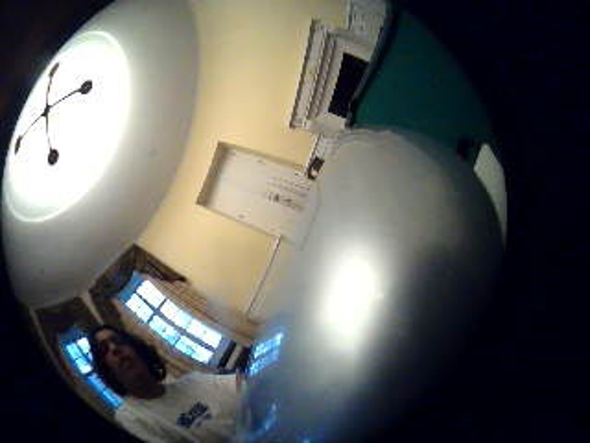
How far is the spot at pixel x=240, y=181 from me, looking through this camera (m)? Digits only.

3.173

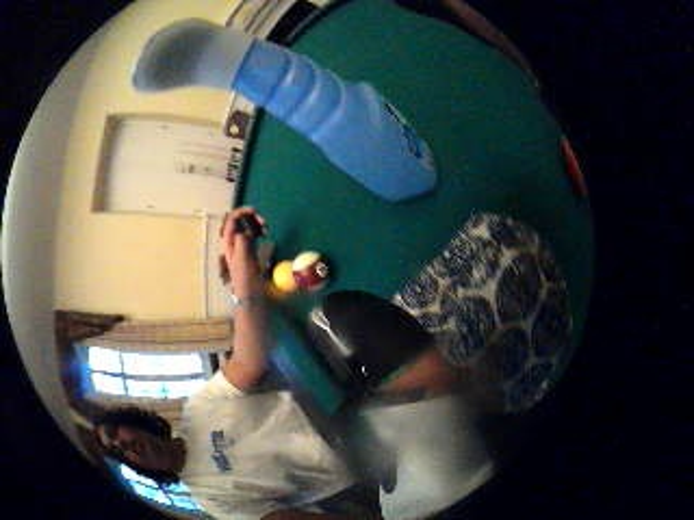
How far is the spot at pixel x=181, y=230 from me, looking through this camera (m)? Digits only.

2.126

